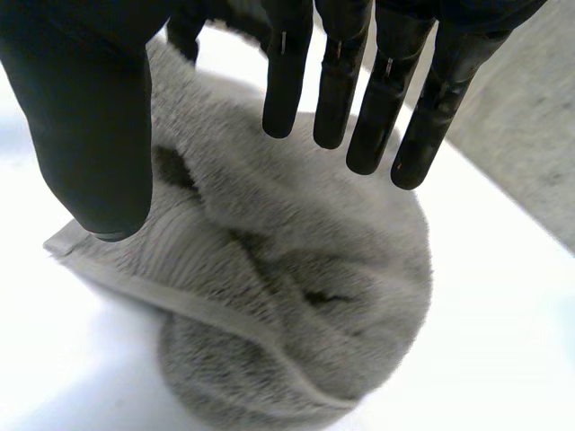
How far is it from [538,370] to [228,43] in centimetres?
53.3

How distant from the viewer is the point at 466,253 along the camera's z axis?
16.25 inches

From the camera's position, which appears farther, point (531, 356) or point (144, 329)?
point (531, 356)

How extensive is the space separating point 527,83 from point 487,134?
104 millimetres

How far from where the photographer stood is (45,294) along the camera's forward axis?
19.2cm

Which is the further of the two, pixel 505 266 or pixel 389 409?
pixel 505 266

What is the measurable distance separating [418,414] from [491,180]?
586 millimetres

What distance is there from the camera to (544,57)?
599mm

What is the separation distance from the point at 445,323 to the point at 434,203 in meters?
0.20

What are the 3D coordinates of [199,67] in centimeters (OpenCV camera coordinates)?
(-10.1, -17.2, 41.7)

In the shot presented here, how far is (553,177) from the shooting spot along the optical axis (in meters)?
0.62

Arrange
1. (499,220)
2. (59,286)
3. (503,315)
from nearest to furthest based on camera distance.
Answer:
(59,286)
(503,315)
(499,220)

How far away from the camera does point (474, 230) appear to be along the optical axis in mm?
468

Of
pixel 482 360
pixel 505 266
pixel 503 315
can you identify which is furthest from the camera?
pixel 505 266

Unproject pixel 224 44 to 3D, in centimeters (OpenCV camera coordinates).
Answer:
(-8.5, -23.8, 49.8)

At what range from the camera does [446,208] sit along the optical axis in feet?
1.55

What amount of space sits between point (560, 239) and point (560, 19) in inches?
14.60

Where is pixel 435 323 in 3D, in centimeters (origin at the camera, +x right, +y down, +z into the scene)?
(12.8, 9.5, 30.0)

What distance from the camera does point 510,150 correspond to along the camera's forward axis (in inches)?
25.81

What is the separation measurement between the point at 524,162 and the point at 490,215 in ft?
0.62

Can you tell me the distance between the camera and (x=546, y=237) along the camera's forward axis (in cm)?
60.7

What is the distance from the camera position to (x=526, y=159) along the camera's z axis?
642 millimetres
